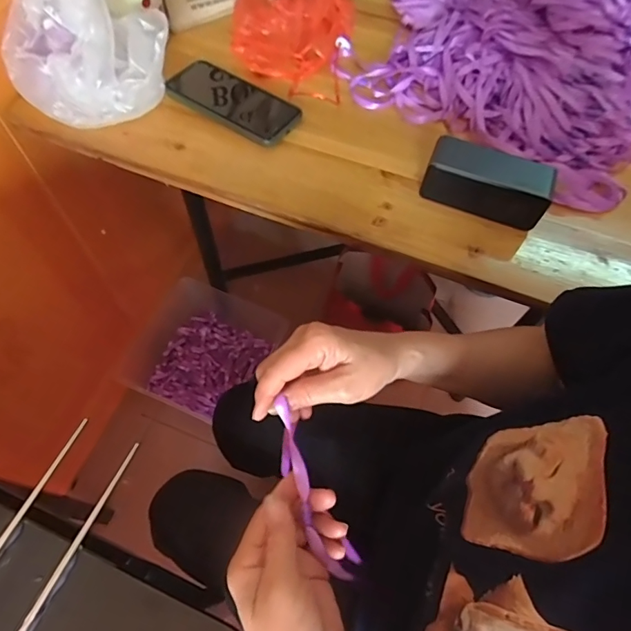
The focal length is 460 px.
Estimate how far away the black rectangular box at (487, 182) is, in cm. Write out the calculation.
Endpoints: (427, 164), (550, 205)
Real size: about 14.0 cm
Size in pixels = sqrt((550 - 427)^2 + (205 - 164)^2) = 130 px
Distance = focal length * real size / size in pixels = 460 * 14.0 / 130 = 49.5 cm
